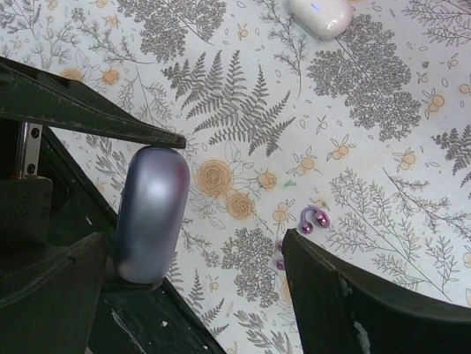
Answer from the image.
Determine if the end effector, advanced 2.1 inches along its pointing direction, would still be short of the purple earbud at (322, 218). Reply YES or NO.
YES
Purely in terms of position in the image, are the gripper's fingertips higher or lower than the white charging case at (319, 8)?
The gripper's fingertips are lower in the image.
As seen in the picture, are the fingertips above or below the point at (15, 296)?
The fingertips appear above the point at (15, 296) in the picture.
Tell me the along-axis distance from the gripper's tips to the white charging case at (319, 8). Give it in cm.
The white charging case at (319, 8) is 27.1 centimeters ahead.
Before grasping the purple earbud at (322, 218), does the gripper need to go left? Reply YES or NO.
NO
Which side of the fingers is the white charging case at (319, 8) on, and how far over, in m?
My estimate is 0.118 meters to the right.
